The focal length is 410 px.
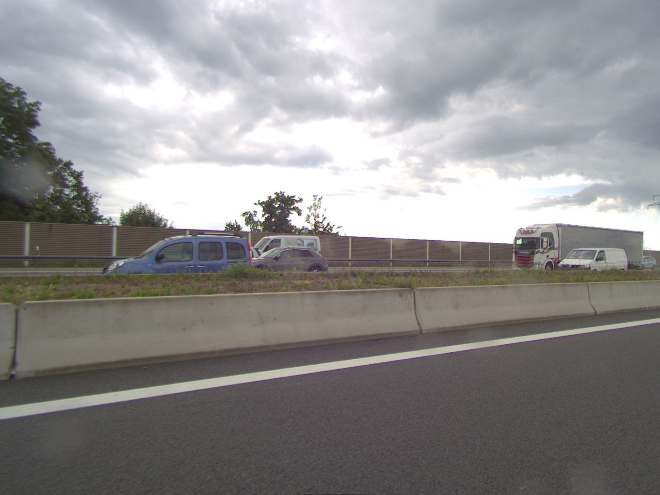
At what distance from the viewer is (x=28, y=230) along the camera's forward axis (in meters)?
27.1

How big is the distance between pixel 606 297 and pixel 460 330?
20.6 ft

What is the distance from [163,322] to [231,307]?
3.07ft

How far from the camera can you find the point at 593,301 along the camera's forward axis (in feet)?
35.1

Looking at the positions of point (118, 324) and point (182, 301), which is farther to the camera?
point (182, 301)

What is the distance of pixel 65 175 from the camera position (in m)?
37.1

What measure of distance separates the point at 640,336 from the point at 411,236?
3597 centimetres

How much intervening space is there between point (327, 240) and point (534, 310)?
1886 cm

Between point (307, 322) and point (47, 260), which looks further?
point (47, 260)

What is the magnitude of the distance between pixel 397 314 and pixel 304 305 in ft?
6.19

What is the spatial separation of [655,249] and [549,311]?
80173 millimetres

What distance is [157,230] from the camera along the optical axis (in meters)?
30.9

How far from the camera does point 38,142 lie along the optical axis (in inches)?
1374

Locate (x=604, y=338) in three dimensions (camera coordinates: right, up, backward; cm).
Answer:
(483, -154, -705)

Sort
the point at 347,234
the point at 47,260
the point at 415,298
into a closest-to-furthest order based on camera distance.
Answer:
the point at 415,298 → the point at 47,260 → the point at 347,234

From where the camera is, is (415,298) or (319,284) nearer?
(415,298)

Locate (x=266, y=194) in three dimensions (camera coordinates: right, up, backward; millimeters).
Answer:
(-6155, 4958, -39503)

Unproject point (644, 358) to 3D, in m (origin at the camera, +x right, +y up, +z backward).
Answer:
(4.56, -1.54, -5.79)

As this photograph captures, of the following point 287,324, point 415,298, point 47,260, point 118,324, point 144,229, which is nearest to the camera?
point 118,324

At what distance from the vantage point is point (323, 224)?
42.2 m

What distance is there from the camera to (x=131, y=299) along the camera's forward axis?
5.34 meters

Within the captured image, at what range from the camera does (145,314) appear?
17.8 feet

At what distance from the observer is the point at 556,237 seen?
32812mm
